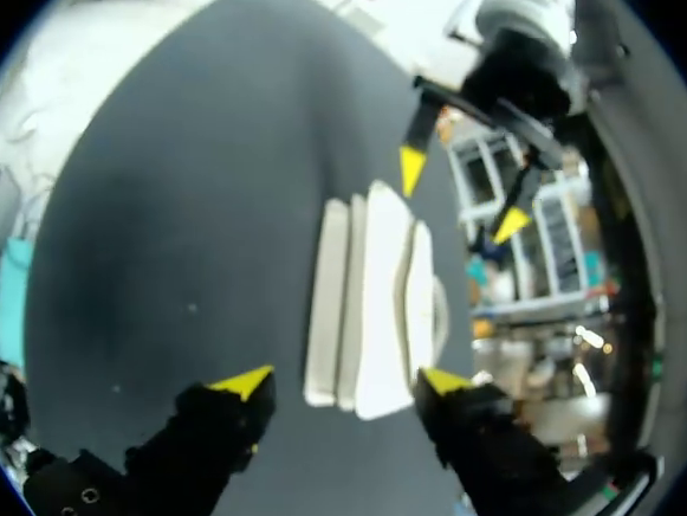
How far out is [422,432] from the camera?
296 millimetres

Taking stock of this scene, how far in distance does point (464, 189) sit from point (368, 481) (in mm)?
3447

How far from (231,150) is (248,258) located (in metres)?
0.097

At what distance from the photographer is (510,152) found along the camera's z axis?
3.037m

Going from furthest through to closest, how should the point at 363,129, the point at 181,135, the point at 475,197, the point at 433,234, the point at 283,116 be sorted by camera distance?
1. the point at 475,197
2. the point at 433,234
3. the point at 363,129
4. the point at 283,116
5. the point at 181,135

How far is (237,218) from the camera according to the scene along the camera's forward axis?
0.600 ft

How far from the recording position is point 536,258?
2.423 metres

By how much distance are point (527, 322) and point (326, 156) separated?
3.122m

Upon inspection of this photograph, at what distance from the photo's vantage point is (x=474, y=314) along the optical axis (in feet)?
8.075

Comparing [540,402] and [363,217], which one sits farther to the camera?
[540,402]

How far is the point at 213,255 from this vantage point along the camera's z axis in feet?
0.536

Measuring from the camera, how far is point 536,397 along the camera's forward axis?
262.7 centimetres

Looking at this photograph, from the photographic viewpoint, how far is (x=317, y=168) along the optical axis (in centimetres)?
26.1

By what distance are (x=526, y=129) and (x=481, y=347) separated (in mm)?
3861

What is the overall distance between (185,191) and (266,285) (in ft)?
0.321

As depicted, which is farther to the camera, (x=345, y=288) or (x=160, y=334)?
(x=345, y=288)

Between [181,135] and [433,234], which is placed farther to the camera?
[433,234]

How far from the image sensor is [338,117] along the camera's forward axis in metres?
0.316

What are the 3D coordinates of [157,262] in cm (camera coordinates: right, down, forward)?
(-12.1, 0.0, 13.3)

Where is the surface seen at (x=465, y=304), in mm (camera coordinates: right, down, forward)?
(265, 98, 496)

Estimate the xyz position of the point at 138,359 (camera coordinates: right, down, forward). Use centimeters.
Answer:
(-12.6, 5.9, 10.7)

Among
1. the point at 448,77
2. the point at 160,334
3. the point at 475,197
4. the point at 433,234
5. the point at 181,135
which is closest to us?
the point at 160,334

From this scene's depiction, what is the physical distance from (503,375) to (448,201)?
3.968m
